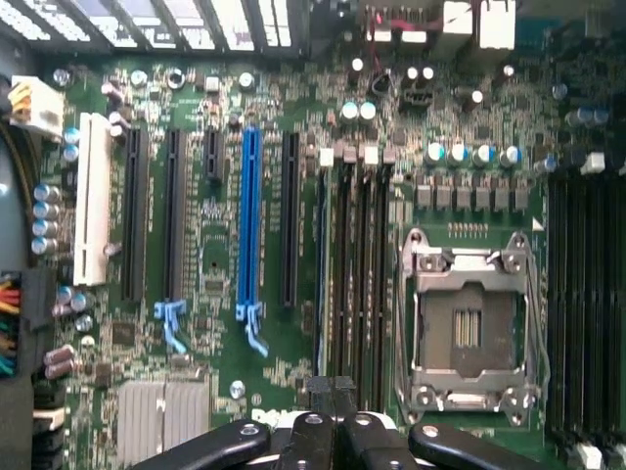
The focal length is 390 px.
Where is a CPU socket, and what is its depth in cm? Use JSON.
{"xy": [469, 328], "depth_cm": 20.4}
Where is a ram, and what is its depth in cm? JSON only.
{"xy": [322, 265], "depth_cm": 20.3}
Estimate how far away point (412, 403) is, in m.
0.199
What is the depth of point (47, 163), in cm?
20.7
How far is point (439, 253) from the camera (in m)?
0.204
